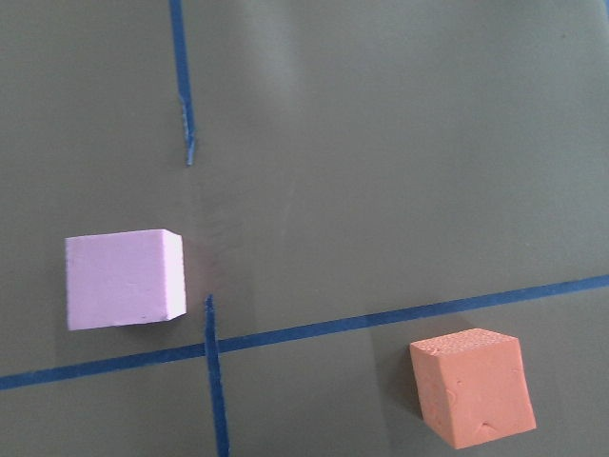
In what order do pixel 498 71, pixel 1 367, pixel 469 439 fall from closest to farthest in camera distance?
pixel 469 439 → pixel 1 367 → pixel 498 71

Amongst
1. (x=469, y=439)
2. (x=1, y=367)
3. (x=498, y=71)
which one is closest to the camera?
(x=469, y=439)

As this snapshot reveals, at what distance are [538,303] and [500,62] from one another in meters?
0.211

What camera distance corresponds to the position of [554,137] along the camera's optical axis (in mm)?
386

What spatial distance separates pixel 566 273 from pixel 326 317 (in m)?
0.207

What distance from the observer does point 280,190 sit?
359mm

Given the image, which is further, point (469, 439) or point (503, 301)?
point (503, 301)

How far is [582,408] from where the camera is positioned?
1.177 feet

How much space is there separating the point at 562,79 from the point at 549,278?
179 mm

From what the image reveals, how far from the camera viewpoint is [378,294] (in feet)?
1.168

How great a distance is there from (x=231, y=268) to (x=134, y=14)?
0.225 meters

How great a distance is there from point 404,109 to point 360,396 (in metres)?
0.239

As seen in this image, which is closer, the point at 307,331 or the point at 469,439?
the point at 469,439

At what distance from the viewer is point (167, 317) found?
0.937 feet

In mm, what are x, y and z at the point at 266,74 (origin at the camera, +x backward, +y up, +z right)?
(-369, 130, -31)

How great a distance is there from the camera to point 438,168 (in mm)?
373

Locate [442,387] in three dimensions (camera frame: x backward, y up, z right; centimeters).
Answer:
(-29.4, -10.4, 9.2)

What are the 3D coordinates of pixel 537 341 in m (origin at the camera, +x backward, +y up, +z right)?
(-0.363, -0.091, 0.191)

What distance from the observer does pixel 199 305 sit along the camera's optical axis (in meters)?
0.343

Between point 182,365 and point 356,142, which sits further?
point 356,142

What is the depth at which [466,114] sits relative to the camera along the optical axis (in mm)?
381

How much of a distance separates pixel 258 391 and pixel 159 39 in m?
0.295

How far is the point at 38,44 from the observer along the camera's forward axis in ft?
1.162
